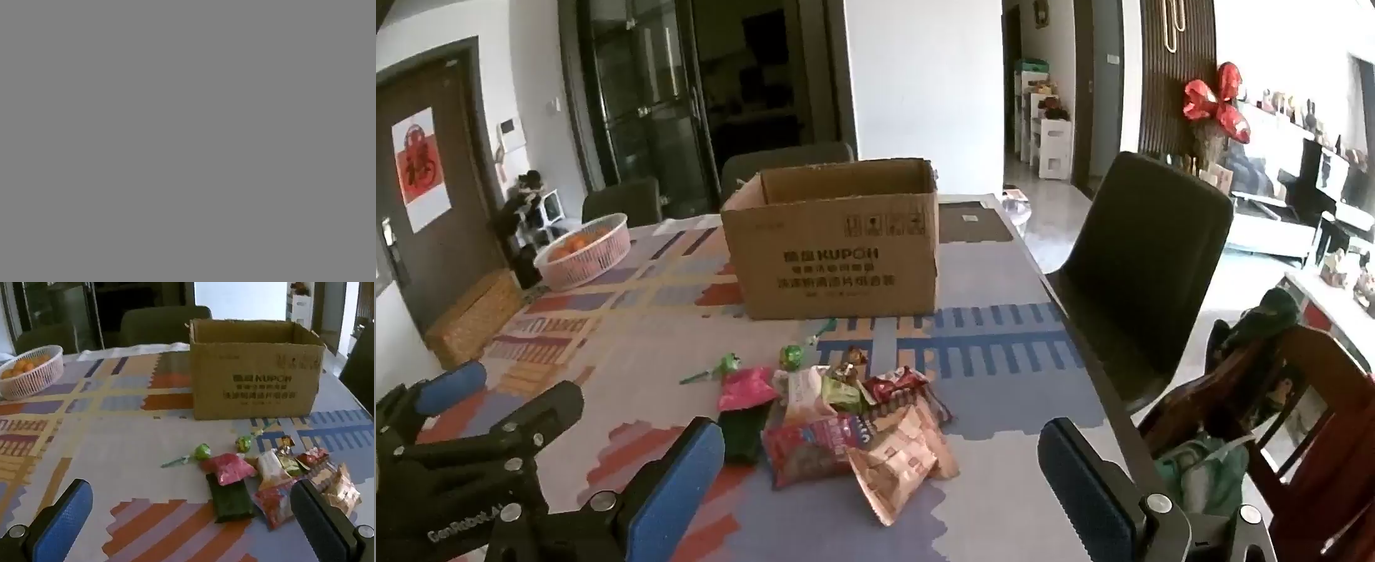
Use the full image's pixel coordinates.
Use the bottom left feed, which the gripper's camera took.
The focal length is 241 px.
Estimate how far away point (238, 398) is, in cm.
41.4
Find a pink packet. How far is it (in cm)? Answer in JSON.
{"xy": [227, 467], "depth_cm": 30.3}
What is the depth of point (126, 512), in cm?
29.1
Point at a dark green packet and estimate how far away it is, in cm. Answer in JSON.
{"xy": [230, 499], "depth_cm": 29.1}
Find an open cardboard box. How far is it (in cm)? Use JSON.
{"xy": [253, 374], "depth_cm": 38.4}
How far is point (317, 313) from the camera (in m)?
3.094
